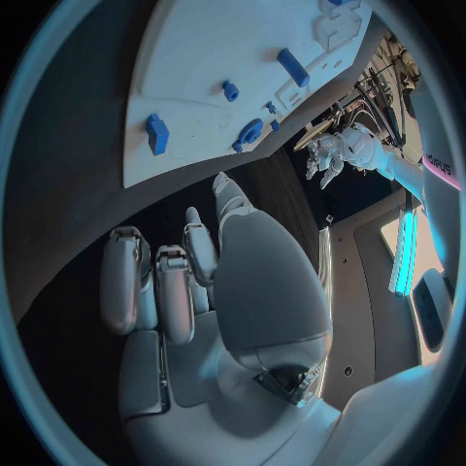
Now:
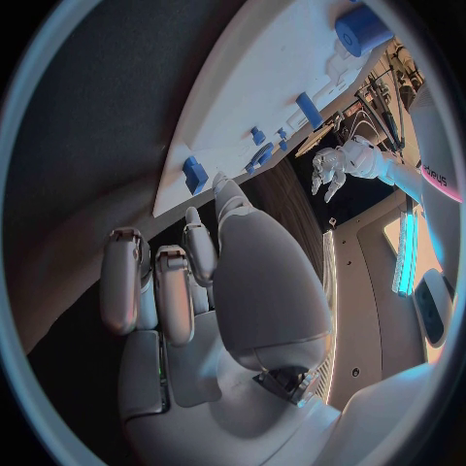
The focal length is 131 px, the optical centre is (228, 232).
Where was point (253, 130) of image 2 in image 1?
[225, 83]
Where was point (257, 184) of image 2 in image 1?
[252, 174]
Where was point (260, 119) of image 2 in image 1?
[234, 74]
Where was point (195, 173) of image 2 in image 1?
[154, 128]
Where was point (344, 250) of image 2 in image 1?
[340, 248]
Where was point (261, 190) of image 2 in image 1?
[256, 181]
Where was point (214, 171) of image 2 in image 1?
[188, 139]
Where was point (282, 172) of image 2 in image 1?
[278, 163]
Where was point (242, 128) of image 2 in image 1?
[210, 80]
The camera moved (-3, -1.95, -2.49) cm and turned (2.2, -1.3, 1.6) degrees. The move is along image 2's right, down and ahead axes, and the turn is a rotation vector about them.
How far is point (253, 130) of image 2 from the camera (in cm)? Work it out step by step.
In image 1: (225, 83)
Lens distortion: too large to triangulate
Depth ≈ 12.4 cm
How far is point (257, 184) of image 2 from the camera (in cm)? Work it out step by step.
In image 1: (252, 174)
Lens distortion: too large to triangulate
Depth ≈ 115.0 cm
